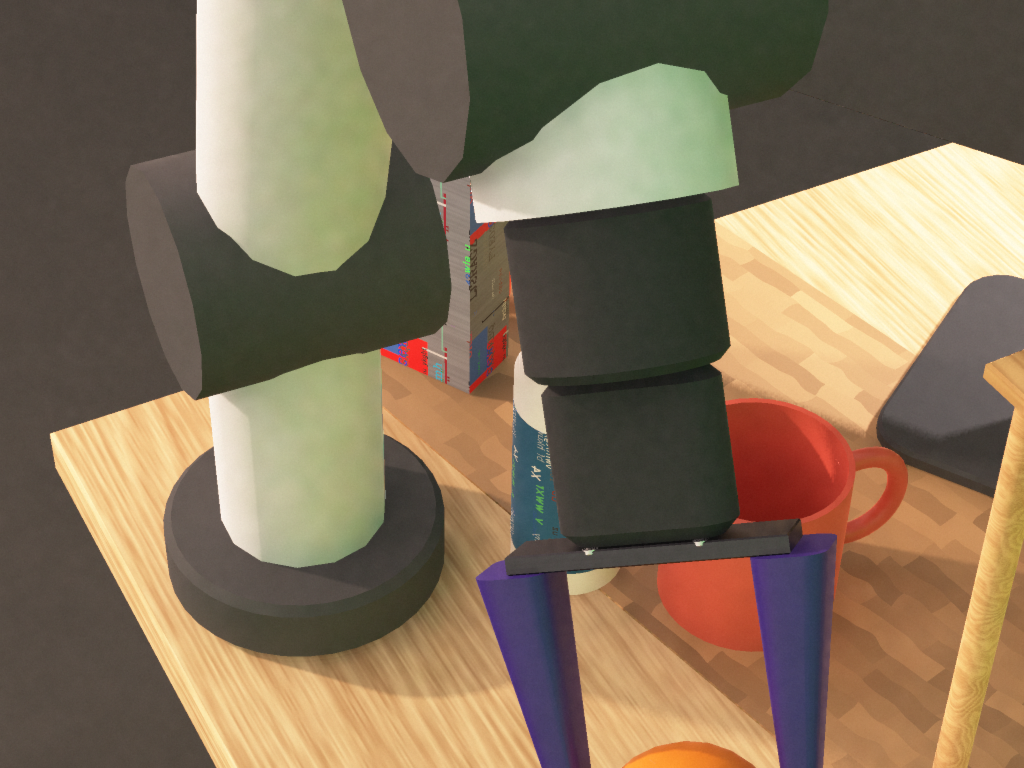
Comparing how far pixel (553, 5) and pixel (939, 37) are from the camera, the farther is pixel (939, 37).
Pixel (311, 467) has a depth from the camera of 38.4 inches.
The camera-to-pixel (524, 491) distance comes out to 40.1 inches.
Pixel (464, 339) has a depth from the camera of 44.7 inches.
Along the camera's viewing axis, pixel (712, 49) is 24.0 inches out.
